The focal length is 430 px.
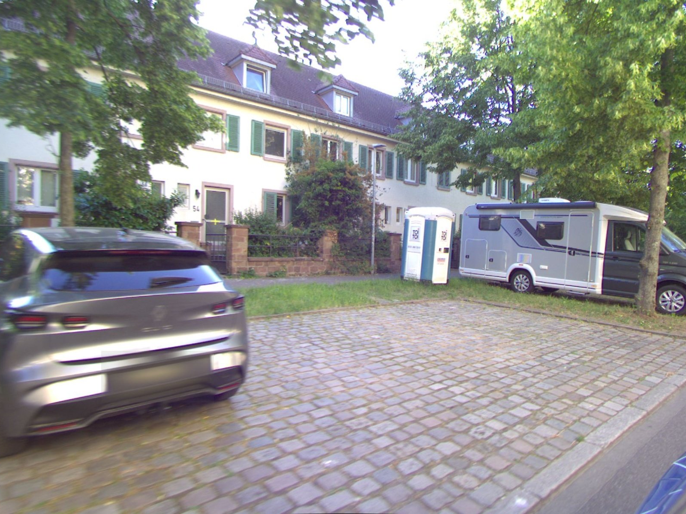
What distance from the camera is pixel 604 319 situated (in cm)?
833

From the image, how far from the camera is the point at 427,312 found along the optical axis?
8534 millimetres

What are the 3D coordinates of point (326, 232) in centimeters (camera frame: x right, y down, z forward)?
(-56, -80, 1470)

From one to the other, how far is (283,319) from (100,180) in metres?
4.88

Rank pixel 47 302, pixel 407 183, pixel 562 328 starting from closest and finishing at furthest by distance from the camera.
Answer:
pixel 47 302, pixel 562 328, pixel 407 183

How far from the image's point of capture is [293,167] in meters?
18.4

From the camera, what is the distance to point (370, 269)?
621 inches

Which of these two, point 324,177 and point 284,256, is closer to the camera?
point 284,256

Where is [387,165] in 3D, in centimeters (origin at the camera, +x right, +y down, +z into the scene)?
(236, -461, 2213)

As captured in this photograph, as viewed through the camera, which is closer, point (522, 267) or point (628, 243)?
point (628, 243)

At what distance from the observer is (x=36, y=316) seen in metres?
2.55

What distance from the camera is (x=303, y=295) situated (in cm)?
904

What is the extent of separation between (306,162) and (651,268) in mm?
13378

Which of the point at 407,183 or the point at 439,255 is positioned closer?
the point at 439,255

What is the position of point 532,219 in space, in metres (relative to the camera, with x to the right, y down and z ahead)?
(5.46, -1.04, 12.24)

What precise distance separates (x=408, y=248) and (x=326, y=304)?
16.2ft

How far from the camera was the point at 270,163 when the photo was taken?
17744 millimetres

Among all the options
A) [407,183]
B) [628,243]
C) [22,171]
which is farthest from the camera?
[407,183]

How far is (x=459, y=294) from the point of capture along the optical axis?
11159 millimetres

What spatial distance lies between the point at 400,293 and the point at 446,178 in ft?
53.7

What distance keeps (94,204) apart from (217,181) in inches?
240

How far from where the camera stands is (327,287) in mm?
10069

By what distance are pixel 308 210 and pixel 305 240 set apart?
1.25m
